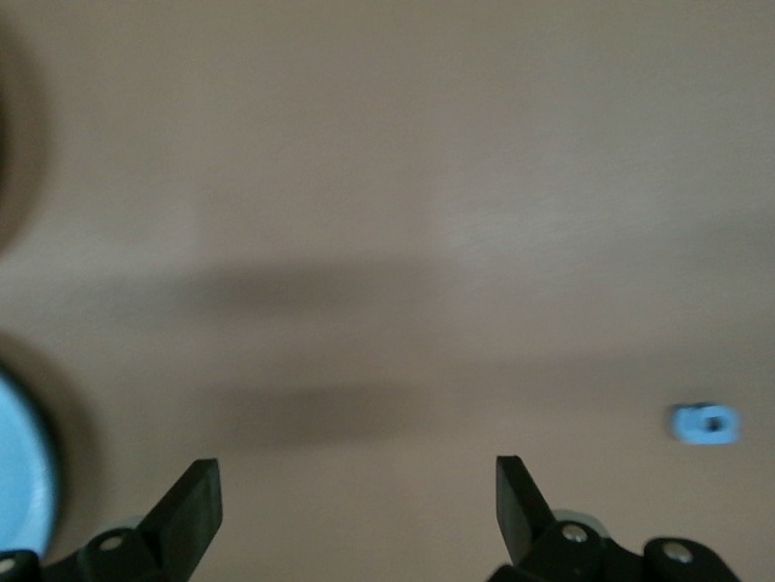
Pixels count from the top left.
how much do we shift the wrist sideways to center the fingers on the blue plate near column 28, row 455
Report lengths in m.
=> Left by 0.214m.
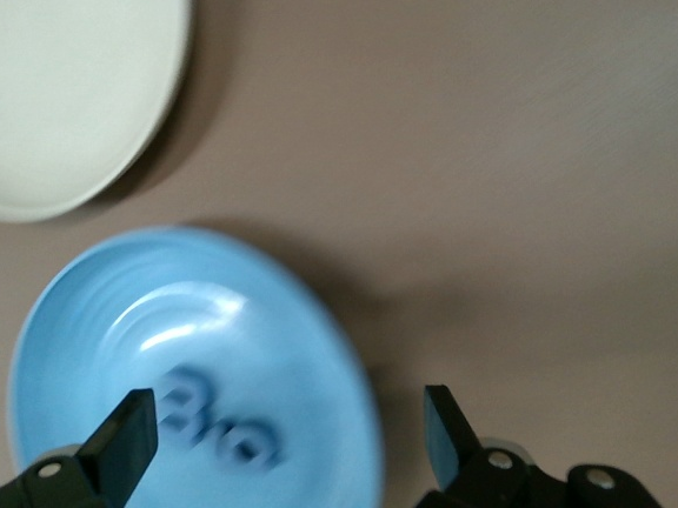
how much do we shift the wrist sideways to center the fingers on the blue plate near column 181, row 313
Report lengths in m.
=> Left by 0.060m.
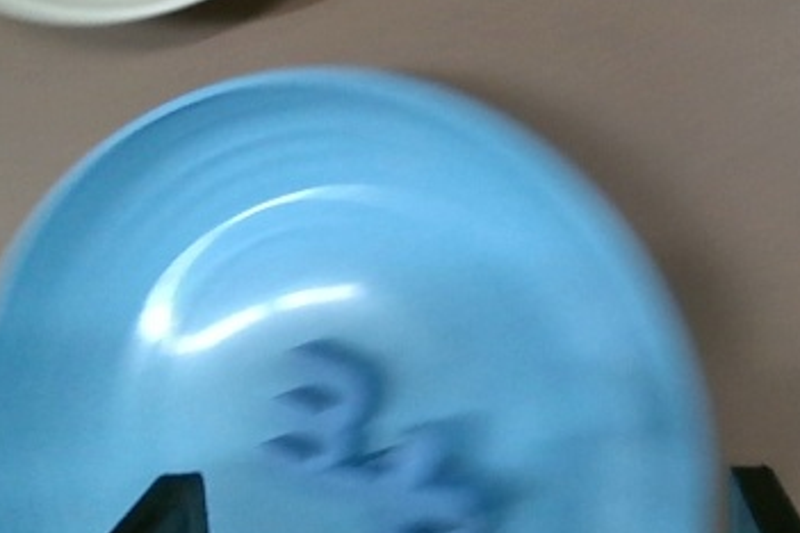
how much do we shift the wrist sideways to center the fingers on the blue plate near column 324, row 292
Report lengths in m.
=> Left by 0.044m.
